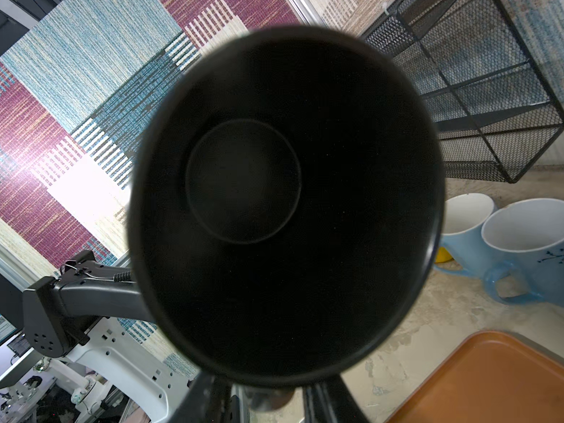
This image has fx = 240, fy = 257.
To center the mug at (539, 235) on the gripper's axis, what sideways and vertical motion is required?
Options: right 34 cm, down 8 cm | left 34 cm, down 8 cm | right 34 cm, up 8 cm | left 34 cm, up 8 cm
right 34 cm, down 8 cm
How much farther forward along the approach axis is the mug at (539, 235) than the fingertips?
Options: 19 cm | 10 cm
19 cm
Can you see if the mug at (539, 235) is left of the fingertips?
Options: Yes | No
No
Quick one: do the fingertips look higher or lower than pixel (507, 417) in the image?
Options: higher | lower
higher
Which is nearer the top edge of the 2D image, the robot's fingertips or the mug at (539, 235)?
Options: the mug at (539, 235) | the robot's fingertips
the mug at (539, 235)
